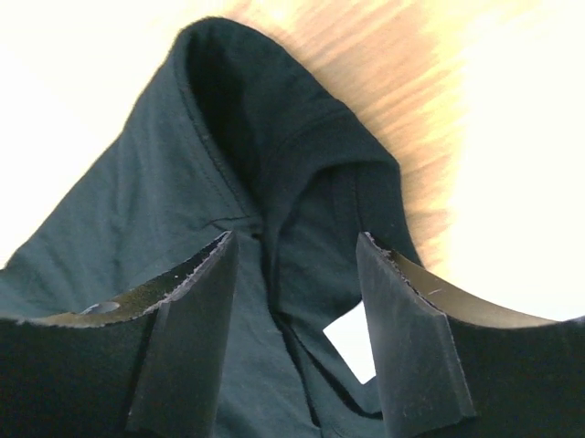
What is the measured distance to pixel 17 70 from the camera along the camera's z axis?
9.82 inches

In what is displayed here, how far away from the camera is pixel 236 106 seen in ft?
0.55

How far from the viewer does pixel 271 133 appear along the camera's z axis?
0.17 m

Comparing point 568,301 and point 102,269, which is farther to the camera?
point 102,269

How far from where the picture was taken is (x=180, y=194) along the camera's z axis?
0.609ft

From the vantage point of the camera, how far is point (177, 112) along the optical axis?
166mm

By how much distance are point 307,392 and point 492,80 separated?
0.631 ft

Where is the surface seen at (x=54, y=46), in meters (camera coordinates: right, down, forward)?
(-0.169, -0.119, 0.233)

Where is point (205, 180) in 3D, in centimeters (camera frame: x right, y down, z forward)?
(-4.7, -1.9, 17.5)

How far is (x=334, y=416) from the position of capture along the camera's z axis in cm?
20.3

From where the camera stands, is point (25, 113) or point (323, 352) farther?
point (25, 113)

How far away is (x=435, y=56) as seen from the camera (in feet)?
0.52

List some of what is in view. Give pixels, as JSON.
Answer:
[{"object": "white label", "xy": [353, 343]}]

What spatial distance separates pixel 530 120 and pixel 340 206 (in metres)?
0.10

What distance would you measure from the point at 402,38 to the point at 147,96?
13.2cm

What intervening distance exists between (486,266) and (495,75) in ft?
0.30

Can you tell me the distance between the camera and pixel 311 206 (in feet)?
0.54
